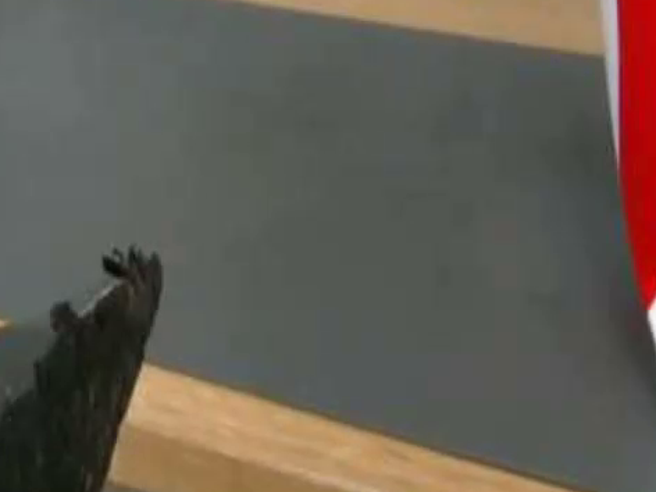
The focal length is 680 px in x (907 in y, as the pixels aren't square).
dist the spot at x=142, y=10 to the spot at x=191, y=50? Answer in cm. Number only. 11
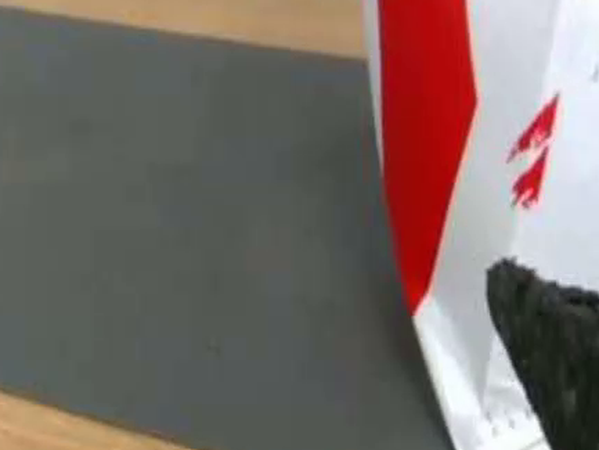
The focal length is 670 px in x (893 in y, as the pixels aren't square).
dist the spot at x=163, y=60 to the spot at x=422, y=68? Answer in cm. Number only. 32
